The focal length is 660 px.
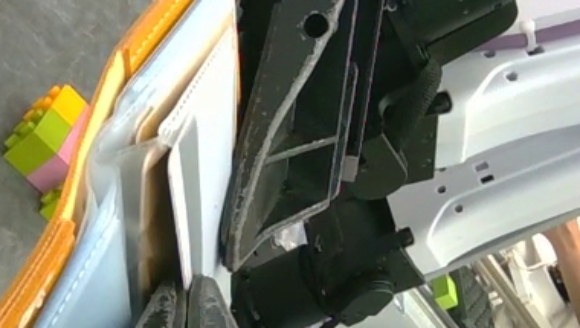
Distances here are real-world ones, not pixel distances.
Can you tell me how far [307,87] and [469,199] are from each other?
0.258 metres

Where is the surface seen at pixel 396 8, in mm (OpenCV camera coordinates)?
(45, -67, 302)

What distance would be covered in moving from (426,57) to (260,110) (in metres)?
0.158

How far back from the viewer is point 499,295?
1.389 metres

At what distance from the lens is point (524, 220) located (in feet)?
1.513

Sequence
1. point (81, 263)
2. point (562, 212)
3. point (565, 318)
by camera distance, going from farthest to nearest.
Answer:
1. point (565, 318)
2. point (562, 212)
3. point (81, 263)

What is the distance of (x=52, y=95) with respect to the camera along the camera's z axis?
1.393 feet

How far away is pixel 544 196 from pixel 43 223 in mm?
320

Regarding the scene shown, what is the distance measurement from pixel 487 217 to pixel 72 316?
0.395 m

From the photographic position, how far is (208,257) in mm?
153

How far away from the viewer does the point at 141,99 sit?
0.122 m

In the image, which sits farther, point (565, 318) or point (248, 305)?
point (565, 318)

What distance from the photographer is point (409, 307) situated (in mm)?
889

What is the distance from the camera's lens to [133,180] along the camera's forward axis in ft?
0.377

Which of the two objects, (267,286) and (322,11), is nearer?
(322,11)

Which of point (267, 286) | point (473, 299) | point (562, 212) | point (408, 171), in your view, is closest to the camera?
point (408, 171)

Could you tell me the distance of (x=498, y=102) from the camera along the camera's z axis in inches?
14.44

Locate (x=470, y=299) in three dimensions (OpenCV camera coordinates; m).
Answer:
(0.278, 0.214, 1.068)

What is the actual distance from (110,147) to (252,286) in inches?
16.62

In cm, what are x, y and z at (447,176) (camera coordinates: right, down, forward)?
(10.5, 0.9, 46.6)

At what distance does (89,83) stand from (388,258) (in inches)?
10.48

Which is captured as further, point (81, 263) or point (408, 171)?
point (408, 171)

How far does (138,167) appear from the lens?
0.115 metres
